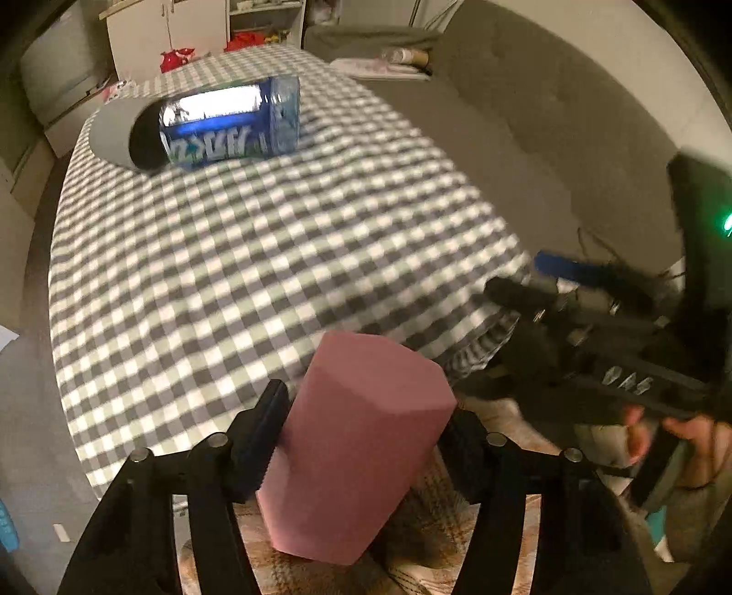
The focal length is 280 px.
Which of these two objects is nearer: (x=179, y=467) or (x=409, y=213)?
(x=179, y=467)

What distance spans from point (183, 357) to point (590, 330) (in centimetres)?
20.4

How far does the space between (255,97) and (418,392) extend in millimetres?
211

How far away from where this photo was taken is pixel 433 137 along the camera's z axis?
0.590 metres

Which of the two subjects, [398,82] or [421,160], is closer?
[421,160]

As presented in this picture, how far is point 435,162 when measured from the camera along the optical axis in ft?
0.755

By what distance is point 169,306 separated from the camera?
14.9 cm

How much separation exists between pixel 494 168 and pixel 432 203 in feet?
1.844

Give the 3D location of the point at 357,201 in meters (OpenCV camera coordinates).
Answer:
(0.001, -0.083, 0.199)

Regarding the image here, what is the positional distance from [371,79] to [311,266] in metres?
0.878

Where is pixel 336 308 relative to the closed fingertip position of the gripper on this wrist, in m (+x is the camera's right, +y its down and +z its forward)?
(-0.011, -0.037, 0.037)

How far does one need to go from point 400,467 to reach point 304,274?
126mm

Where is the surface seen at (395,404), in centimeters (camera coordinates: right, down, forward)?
(1.2, 2.8, 8.1)

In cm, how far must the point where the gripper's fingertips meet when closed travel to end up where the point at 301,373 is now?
3.6

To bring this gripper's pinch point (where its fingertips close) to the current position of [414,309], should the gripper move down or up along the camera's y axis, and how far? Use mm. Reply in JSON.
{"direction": "up", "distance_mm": 37}

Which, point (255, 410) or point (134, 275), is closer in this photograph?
point (255, 410)

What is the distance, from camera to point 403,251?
19.0cm

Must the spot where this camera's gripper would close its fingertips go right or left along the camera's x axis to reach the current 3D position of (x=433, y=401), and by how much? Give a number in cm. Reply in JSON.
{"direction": "right", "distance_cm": 2.5}

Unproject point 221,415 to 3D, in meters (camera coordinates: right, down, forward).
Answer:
(-0.073, 0.056, 0.134)

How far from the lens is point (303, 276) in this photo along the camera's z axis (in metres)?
0.171

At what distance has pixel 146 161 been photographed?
15.7cm

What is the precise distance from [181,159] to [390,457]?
0.796ft

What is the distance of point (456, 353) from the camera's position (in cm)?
17.2

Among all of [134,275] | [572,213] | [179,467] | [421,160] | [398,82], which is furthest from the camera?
[398,82]

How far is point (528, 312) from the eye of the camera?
0.123 m

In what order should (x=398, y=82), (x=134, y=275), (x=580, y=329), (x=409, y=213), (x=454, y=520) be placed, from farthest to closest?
1. (x=398, y=82)
2. (x=409, y=213)
3. (x=134, y=275)
4. (x=454, y=520)
5. (x=580, y=329)

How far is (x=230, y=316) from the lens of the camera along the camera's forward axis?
0.155m
